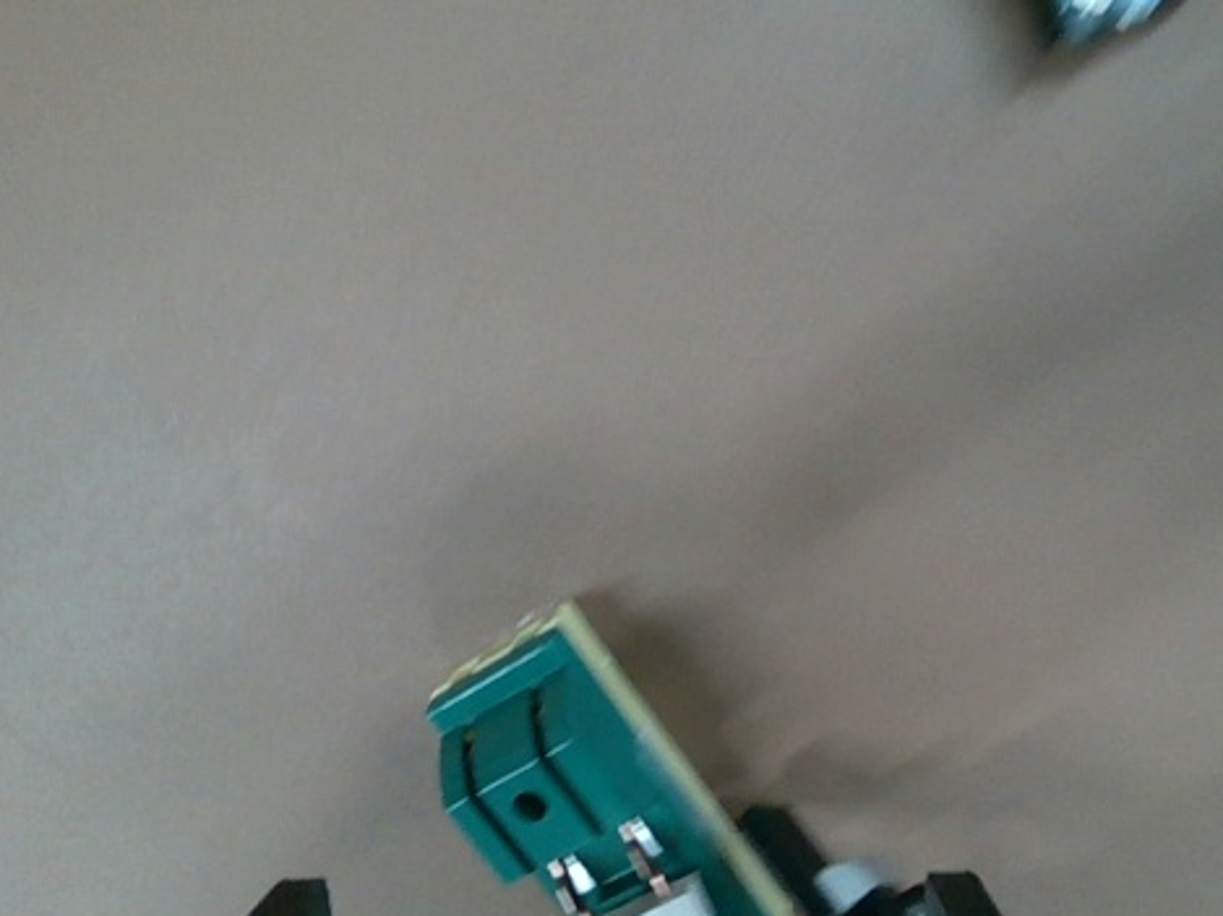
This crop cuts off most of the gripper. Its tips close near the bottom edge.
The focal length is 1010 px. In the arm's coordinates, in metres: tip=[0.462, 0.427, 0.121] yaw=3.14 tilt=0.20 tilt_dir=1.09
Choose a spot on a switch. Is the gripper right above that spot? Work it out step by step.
Switch: pixel (551, 773)
Spot straight below the gripper: (695, 615)
Gap right in the image ≈ -0.031 m
Gap up in the image ≈ -0.022 m
Image right, in the arm's axes = (cos(yaw), sin(yaw)) = (cos(3.14), sin(3.14)) = (-1.000, 0.002)
Image up, in the arm's axes = (-sin(yaw), cos(yaw)) = (-0.002, -1.000)
Move = gap right * image right + gap up * image up = -0.031 * (-1.000, 0.002) + (-0.022) * (-0.002, -1.000) = (0.031, 0.022) m
New position = tip + move = (0.462, 0.427) + (0.031, 0.022) = (0.493, 0.449) m
Distance to move = sqrt(0.031^2 + 0.022^2) = 0.038 m
Lined up (within 0.02 m)? 0.038 >= 0.02, so no
